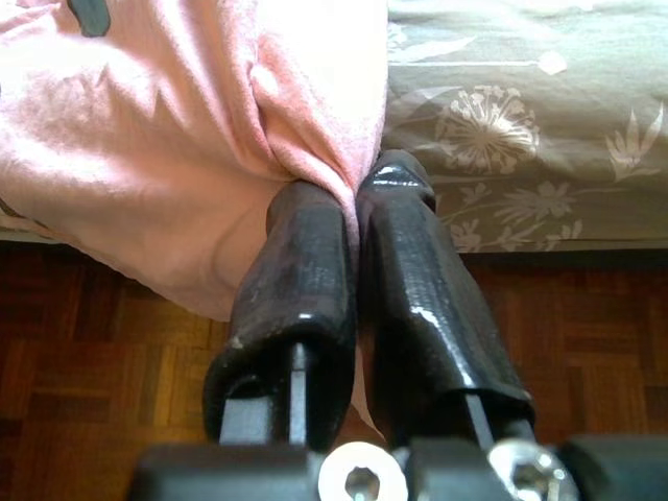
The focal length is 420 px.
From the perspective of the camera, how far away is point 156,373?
0.71 meters

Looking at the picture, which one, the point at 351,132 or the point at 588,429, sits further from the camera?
the point at 588,429

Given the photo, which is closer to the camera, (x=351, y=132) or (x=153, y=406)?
(x=351, y=132)

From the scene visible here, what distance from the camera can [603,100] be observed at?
358 millimetres

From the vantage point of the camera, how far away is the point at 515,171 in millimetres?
382

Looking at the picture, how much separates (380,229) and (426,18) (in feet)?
1.19

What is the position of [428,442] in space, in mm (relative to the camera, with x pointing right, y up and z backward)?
(15, -29, -62)

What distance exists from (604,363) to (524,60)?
2.226 ft

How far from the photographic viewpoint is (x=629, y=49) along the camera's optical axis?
364 mm

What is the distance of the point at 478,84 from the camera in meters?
0.35

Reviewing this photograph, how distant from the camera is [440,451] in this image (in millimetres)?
59

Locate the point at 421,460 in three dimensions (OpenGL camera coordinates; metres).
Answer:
(0.013, -0.030, -0.058)

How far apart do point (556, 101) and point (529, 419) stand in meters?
0.36

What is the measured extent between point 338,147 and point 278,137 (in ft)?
0.04

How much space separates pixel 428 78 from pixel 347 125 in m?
0.31

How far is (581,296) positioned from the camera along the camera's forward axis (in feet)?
2.67

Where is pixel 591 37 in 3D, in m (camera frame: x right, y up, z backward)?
(0.233, 0.188, -0.365)

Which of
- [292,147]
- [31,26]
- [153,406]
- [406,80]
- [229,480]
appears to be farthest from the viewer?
[153,406]

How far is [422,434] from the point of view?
7.5 centimetres

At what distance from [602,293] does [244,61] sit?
93.4 cm

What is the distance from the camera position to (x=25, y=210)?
20.2 centimetres

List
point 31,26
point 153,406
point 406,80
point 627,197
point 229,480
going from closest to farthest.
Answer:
point 229,480 < point 31,26 < point 406,80 < point 627,197 < point 153,406

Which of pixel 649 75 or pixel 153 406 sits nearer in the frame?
pixel 649 75
